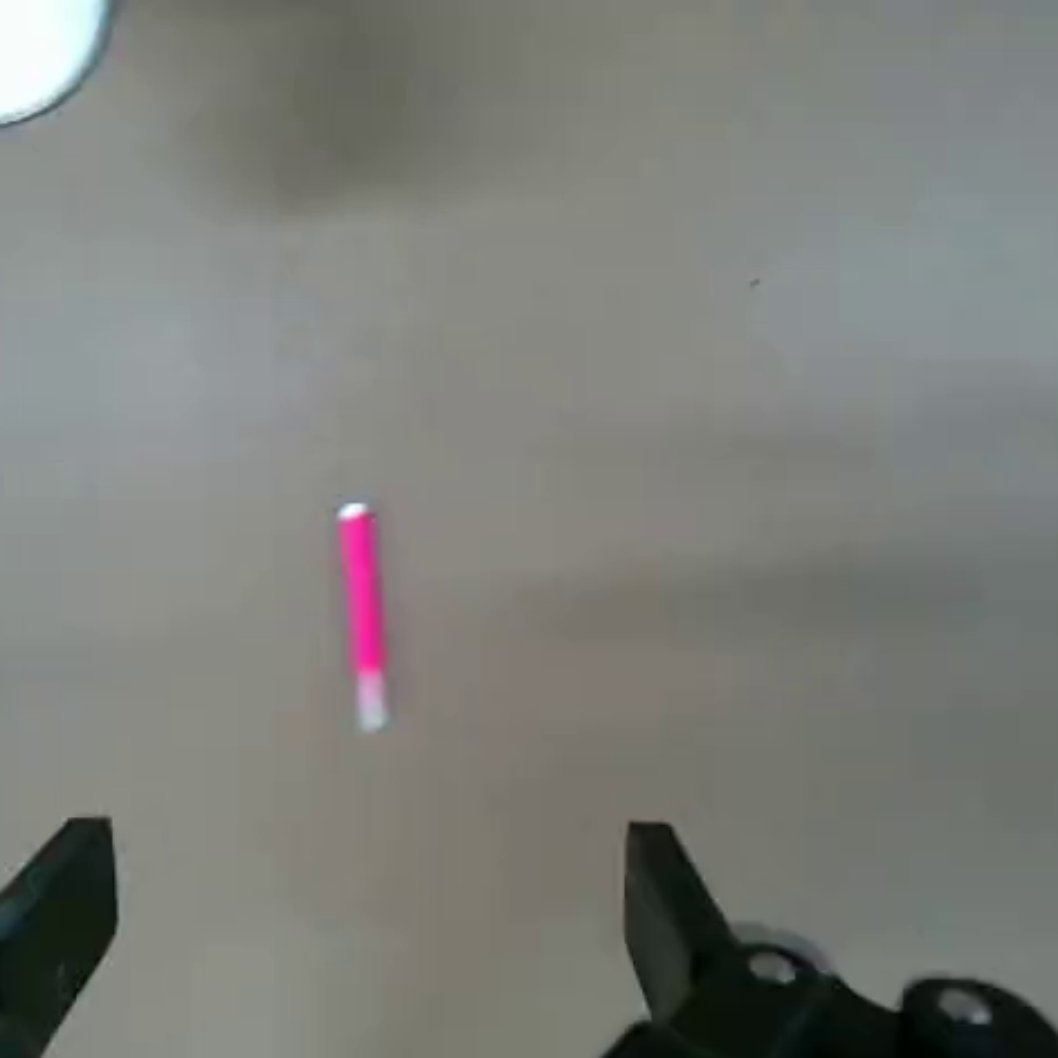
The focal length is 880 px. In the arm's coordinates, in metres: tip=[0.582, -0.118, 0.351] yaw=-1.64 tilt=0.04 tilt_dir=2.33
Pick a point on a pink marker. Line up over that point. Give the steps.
Pink marker: pixel (356, 517)
Where the gripper would land: (434, 543)
Error right in the picture ≈ -0.044 m
Error up in the picture ≈ 0.016 m
Picture right, in the arm's axes = (cos(yaw), sin(yaw)) = (cos(-1.64), sin(-1.64)) = (-0.069, -0.998)
Picture up, in the arm's axes = (-sin(yaw), cos(yaw)) = (0.998, -0.069)
Move = error right · picture right + error up · picture up = -0.044 · (-0.069, -0.998) + 0.016 · (0.998, -0.069) = (0.019, 0.043) m
Target = tip + move = (0.582, -0.118) + (0.019, 0.043) = (0.601, -0.075) m
Distance to move = √(0.019² + 0.043²) = 0.047 m
Lined up before the move (within 0.02 m)? 0.047 ≥ 0.02, so no
